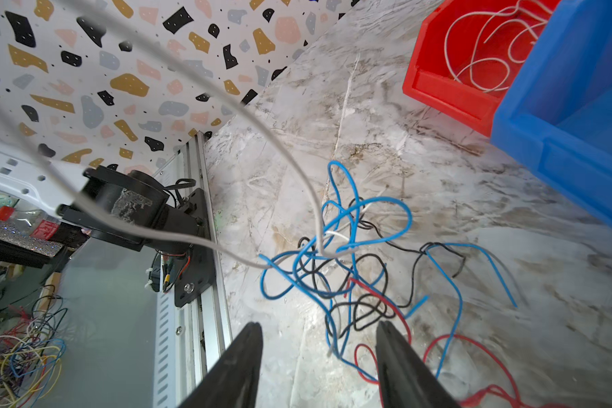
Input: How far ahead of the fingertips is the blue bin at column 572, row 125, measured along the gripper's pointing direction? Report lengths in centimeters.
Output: The remaining forward travel before the fingers are even with the blue bin at column 572, row 125 is 14.7 cm.
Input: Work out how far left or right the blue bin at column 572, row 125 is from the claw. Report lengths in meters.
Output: The horizontal offset in the image from the tool tip to the blue bin at column 572, row 125 is 0.221 m right.
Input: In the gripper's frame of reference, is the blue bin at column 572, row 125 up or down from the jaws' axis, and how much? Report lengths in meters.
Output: The up/down offset of the blue bin at column 572, row 125 from the tool axis, in gripper coordinates, is 0.055 m up.
